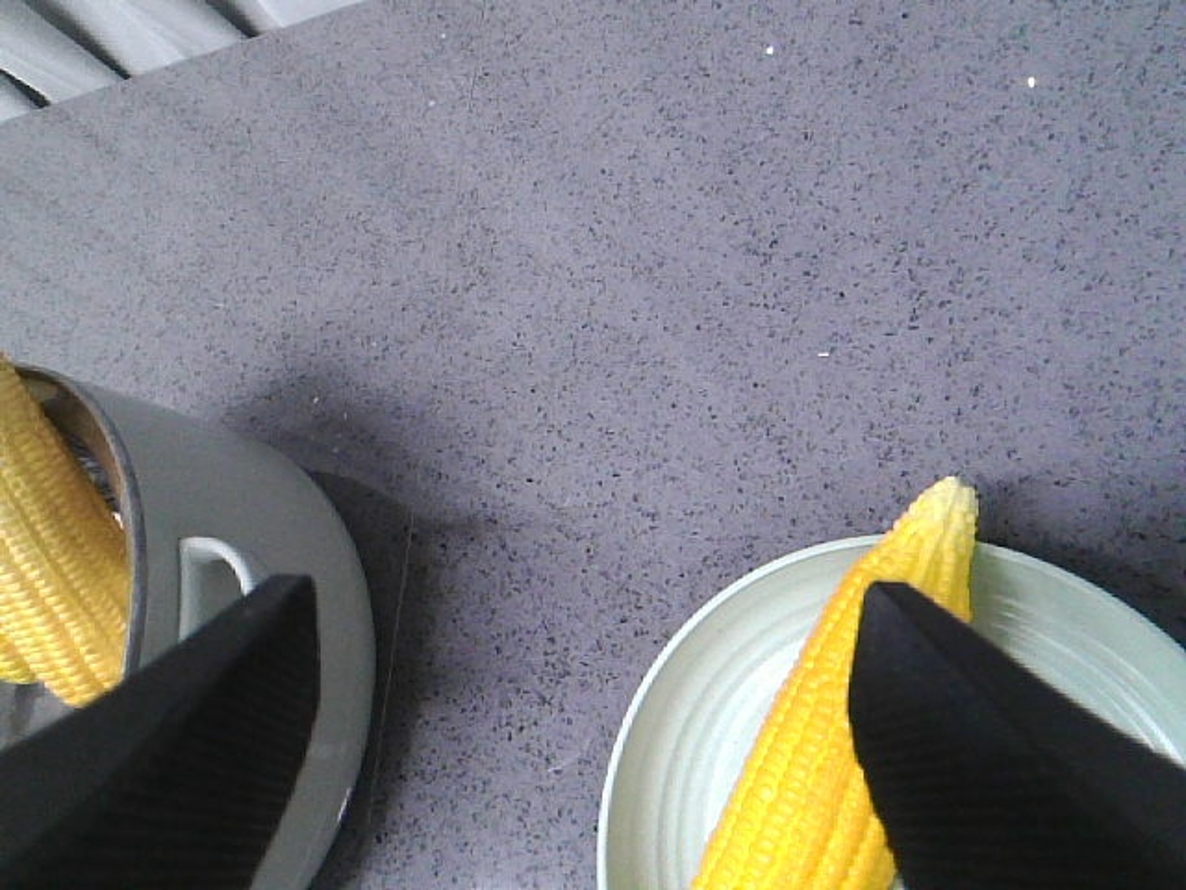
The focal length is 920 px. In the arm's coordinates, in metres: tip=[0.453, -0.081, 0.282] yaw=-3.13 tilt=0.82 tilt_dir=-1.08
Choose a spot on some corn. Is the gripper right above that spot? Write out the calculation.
Corn: at (797, 829)
Spot straight below the gripper: (872, 709)
Error right in the picture ≈ -0.015 m
Error up in the picture ≈ -0.034 m
Picture right, in the arm's axes = (cos(yaw), sin(yaw)) = (cos(-3.13), sin(-3.13)) = (-1.000, -0.012)
Picture up, in the arm's axes = (-sin(yaw), cos(yaw)) = (0.012, -1.000)
Move = error right × picture right + error up × picture up = -0.015 × (-1.000, -0.012) + (-0.034) × (0.012, -1.000) = (0.015, 0.034) m
Goal = tip + move = (0.453, -0.081) + (0.015, 0.034) = (0.468, -0.047) m
Length of the move = √(0.015² + 0.034²) = 0.037 m
Lined up (within 0.02 m)? 0.037 ≥ 0.02, so no
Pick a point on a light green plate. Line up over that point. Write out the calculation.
Light green plate: at (701, 699)
Spot straight below the gripper: (872, 709)
Error right in the picture ≈ -0.054 m
Error up in the picture ≈ 0.003 m
Picture right, in the arm's axes = (cos(yaw), sin(yaw)) = (cos(-3.13), sin(-3.13)) = (-1.000, -0.012)
Picture up, in the arm's axes = (-sin(yaw), cos(yaw)) = (0.012, -1.000)
Move = error right × picture right + error up × picture up = -0.054 × (-1.000, -0.012) + 0.003 × (0.012, -1.000) = (0.054, -0.002) m
Goal = tip + move = (0.453, -0.081) + (0.054, -0.002) = (0.507, -0.083) m
Length of the move = √(0.054² + (-0.002)²) = 0.054 m
Lined up to begin with (within 0.02 m)? 0.054 ≥ 0.02, so no
